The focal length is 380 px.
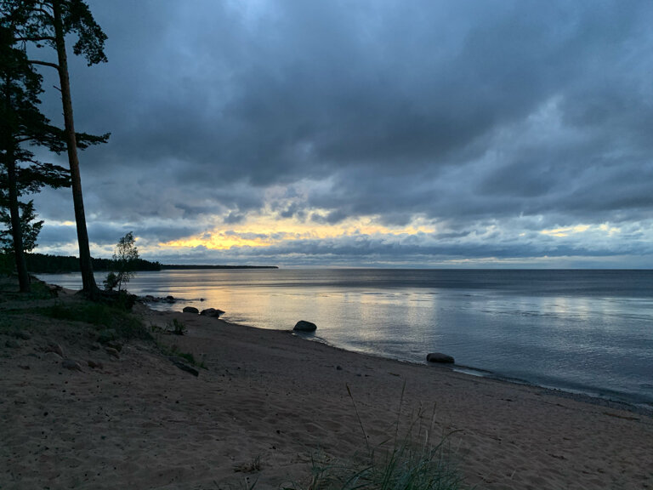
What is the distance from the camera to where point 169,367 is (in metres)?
10.7

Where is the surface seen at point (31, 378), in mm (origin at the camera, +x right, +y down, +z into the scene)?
(-5787, 2631, 7395)

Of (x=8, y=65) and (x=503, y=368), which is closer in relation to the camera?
(x=8, y=65)

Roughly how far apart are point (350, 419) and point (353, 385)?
520 centimetres

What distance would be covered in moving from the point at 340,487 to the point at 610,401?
15.7 m

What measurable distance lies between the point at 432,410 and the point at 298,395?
3820 millimetres

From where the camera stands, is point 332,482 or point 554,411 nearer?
point 332,482

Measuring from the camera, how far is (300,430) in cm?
689

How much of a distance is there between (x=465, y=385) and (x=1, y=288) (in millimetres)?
25965

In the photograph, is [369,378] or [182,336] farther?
[182,336]

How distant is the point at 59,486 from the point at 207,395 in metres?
4.15

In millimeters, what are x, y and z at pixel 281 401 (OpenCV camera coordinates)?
(-1027, 3607, 8656)

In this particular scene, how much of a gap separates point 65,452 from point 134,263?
89.2 ft

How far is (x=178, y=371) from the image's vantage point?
10656 millimetres

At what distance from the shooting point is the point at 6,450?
4.74 metres

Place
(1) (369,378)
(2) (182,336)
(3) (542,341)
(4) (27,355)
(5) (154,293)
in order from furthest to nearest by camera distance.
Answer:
(5) (154,293)
(3) (542,341)
(2) (182,336)
(1) (369,378)
(4) (27,355)

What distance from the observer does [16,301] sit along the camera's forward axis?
51.1 feet

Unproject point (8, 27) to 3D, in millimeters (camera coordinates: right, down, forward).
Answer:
(-11968, -8165, 14148)

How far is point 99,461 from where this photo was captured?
15.6 feet

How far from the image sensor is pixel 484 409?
11438 mm

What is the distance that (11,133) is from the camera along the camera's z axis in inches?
646

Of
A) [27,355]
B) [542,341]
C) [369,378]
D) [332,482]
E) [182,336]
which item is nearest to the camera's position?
[332,482]

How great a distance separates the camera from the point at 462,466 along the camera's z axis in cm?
616
